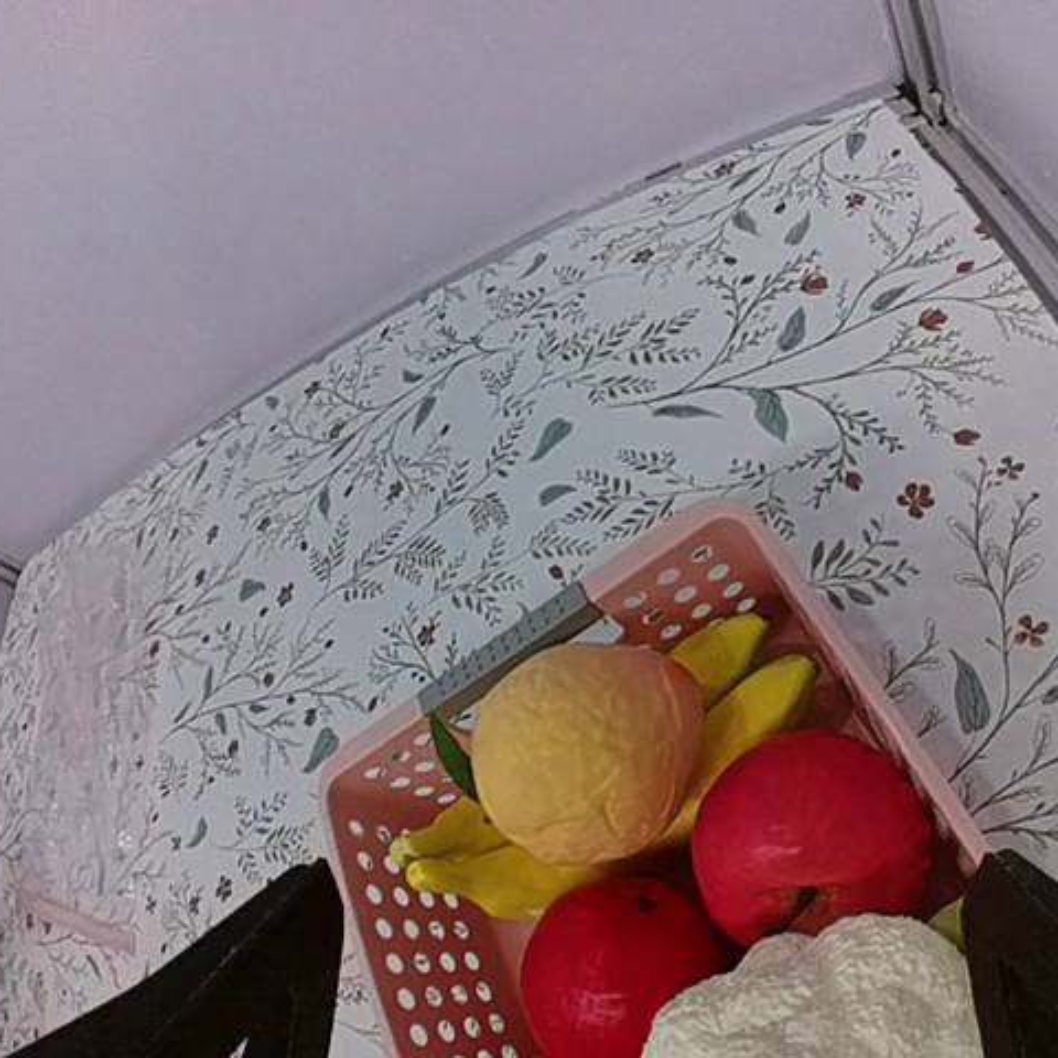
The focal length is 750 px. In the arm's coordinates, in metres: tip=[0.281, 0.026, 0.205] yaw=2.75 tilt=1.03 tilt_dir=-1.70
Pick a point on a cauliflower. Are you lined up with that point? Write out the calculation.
Cauliflower: at (876, 986)
Spot straight below the gripper: (832, 906)
Error right in the picture ≈ 0.018 m
Error up in the picture ≈ -0.022 m
Picture right, in the arm's axes = (cos(yaw), sin(yaw)) = (cos(2.75), sin(2.75)) = (-0.924, 0.382)
Picture up, in the arm's axes = (-sin(yaw), cos(yaw)) = (-0.382, -0.924)
Move = error right × picture right + error up × picture up = 0.018 × (-0.924, 0.382) + (-0.022) × (-0.382, -0.924) = (-0.008, 0.027) m
Target = tip + move = (0.281, 0.026) + (-0.008, 0.027) = (0.273, 0.053) m
Distance to move = √((-0.008)² + 0.027²) = 0.028 m
Lined up (within 0.02 m)? 0.028 ≥ 0.02, so no
